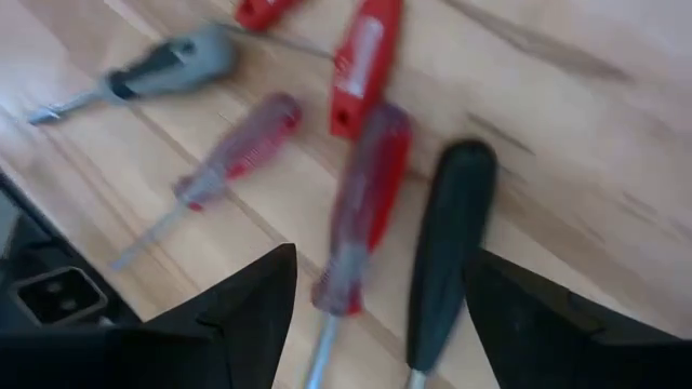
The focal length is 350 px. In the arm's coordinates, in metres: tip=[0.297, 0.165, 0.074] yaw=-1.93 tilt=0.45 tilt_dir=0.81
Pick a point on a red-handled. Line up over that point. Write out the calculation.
Red-handled: at (363, 57)
Going straight down, the gripper lands at: (420, 216)
Offset right in the picture ~ -0.031 m
Offset up in the picture ~ 0.072 m
Picture right, in the arm's axes = (cos(yaw), sin(yaw)) = (cos(-1.93), sin(-1.93)) = (-0.352, -0.936)
Picture up, in the arm's axes = (-sin(yaw), cos(yaw)) = (0.936, -0.352)
Move = offset right * picture right + offset up * picture up = -0.031 * (-0.352, -0.936) + 0.072 * (0.936, -0.352) = (0.078, 0.004) m
Target = tip + move = (0.297, 0.165) + (0.078, 0.004) = (0.375, 0.169) m
Distance to move = sqrt(0.078**2 + 0.004**2) = 0.078 m
Lined up to begin with (within 0.02 m)? 0.078 >= 0.02, so no
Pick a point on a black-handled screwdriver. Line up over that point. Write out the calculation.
Black-handled screwdriver: at (462, 190)
Going straight down, the gripper lands at: (420, 216)
Offset right in the picture ~ 0.018 m
Offset up in the picture ~ 0.014 m
Picture right, in the arm's axes = (cos(yaw), sin(yaw)) = (cos(-1.93), sin(-1.93)) = (-0.352, -0.936)
Picture up, in the arm's axes = (-sin(yaw), cos(yaw)) = (0.936, -0.352)
Move = offset right * picture right + offset up * picture up = 0.018 * (-0.352, -0.936) + 0.014 * (0.936, -0.352) = (0.007, -0.022) m
Target = tip + move = (0.297, 0.165) + (0.007, -0.022) = (0.304, 0.143) m
Distance to move = sqrt(0.007**2 + (-0.022)**2) = 0.023 m
Lined up to begin with (within 0.02 m)? 0.023 >= 0.02, so no
